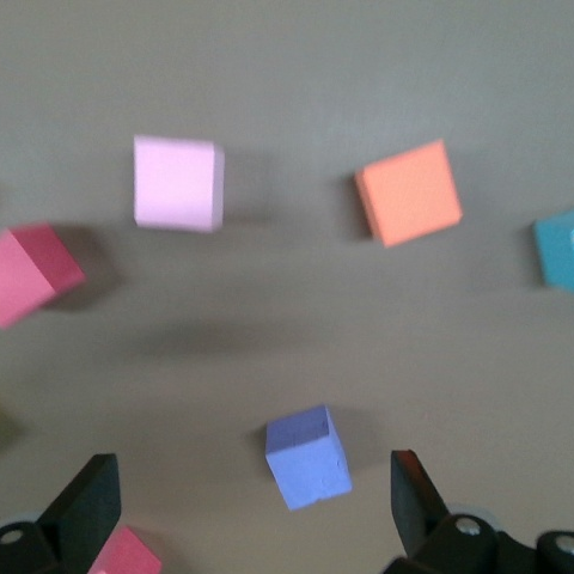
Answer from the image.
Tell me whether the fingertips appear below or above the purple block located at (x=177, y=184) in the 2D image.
below
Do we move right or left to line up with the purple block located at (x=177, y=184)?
left
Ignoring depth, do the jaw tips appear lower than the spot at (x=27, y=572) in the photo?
no
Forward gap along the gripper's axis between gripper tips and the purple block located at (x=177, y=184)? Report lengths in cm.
19.5
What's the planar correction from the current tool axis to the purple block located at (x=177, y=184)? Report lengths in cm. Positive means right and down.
(-6.8, -11.5)
